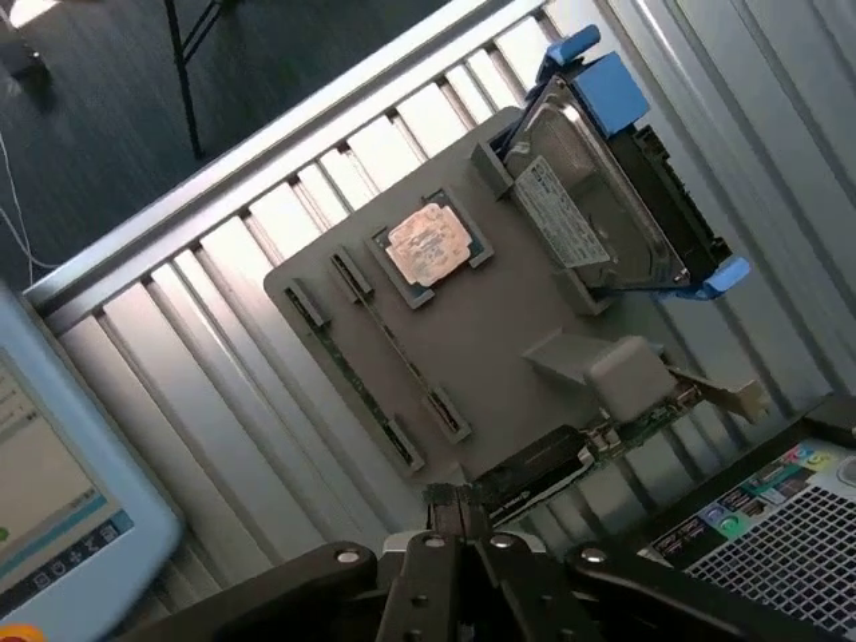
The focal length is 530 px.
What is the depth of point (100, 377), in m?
0.352
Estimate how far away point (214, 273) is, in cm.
35.8
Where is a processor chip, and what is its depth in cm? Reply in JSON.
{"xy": [430, 244], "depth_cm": 33.5}
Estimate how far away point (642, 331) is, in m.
0.361
